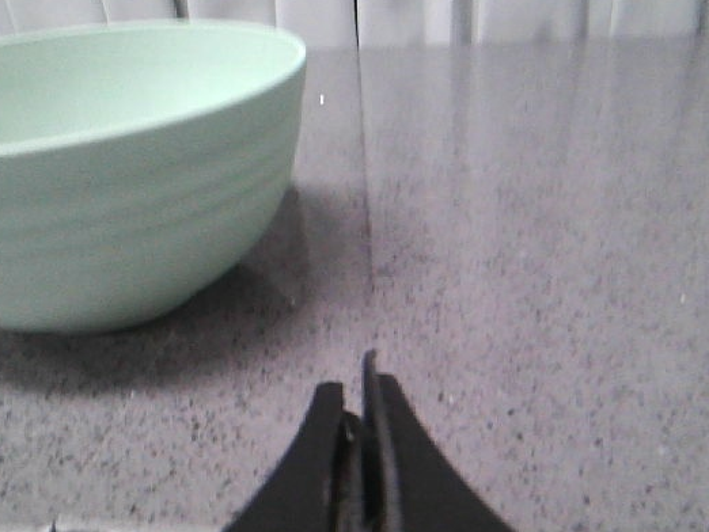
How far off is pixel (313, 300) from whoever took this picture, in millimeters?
293 mm or so.
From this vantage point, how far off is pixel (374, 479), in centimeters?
That's 9.0 cm.
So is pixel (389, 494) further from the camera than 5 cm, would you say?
yes
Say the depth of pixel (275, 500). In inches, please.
The camera is 3.1 in from pixel (275, 500).
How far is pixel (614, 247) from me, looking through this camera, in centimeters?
I'd estimate 31.9 cm.
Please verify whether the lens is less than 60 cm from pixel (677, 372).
yes
